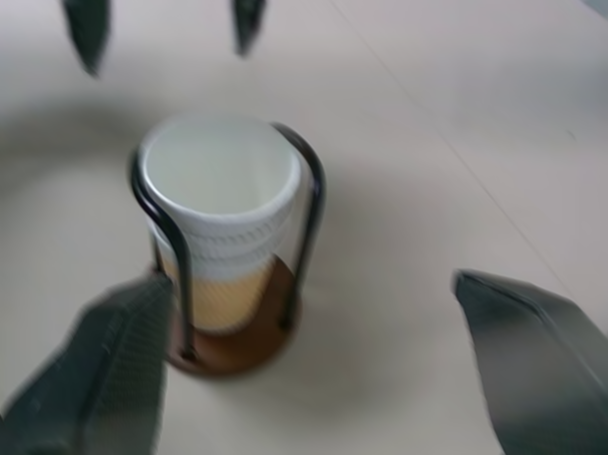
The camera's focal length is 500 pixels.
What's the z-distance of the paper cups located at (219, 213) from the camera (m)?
0.215 m.
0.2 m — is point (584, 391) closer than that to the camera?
Yes.
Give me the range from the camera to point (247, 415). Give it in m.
0.275 m.
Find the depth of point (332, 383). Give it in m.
0.295 m.
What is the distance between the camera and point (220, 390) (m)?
0.281 m.
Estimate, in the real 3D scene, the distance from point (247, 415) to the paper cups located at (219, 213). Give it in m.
0.128 m.
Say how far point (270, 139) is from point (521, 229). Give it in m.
0.258 m.
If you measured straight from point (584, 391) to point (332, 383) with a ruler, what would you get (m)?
0.241 m.
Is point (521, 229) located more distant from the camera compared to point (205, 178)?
Yes.
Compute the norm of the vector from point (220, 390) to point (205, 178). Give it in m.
0.131 m.
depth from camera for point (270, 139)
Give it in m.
0.241 m.
